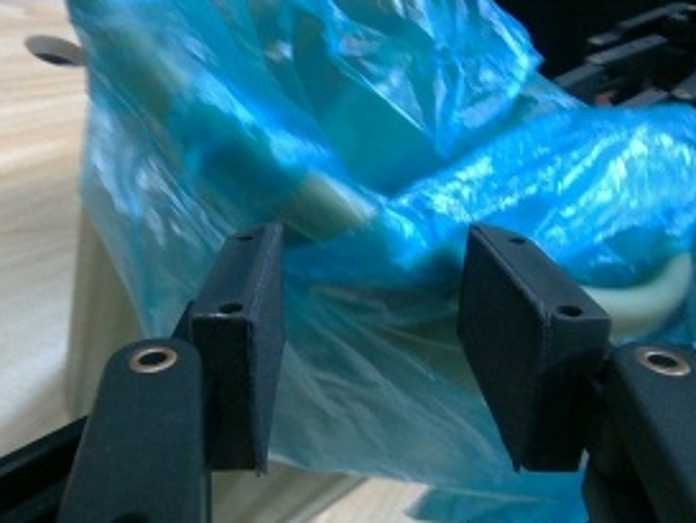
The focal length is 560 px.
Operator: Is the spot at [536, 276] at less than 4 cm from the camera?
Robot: no
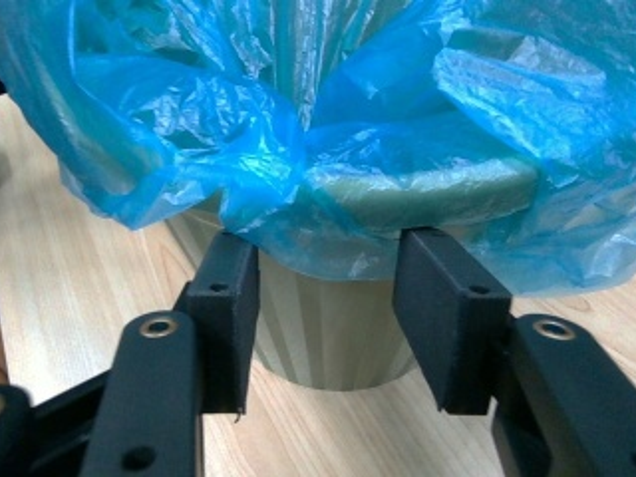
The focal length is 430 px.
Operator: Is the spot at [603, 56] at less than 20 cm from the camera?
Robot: yes
